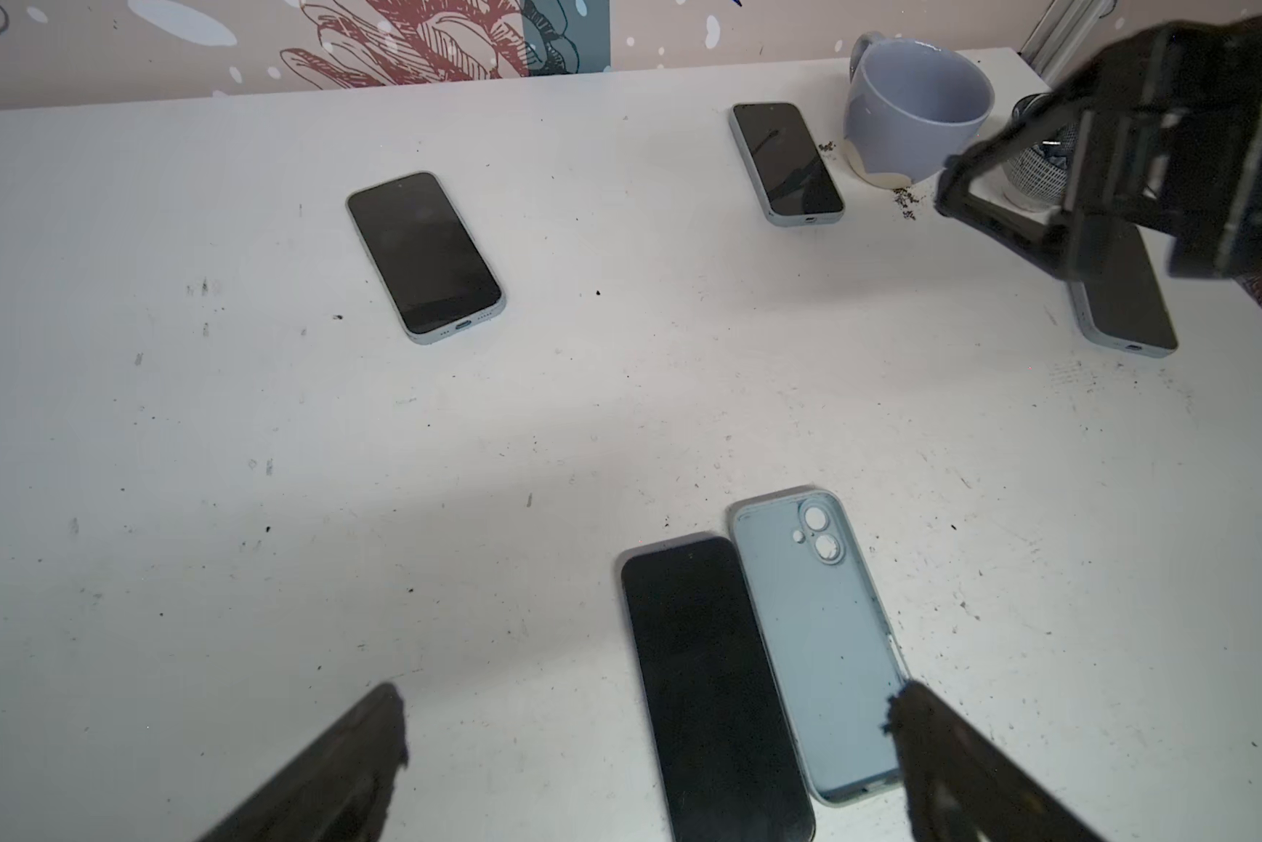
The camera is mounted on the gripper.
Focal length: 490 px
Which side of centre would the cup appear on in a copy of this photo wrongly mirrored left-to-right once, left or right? left
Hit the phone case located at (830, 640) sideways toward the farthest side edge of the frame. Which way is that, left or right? left
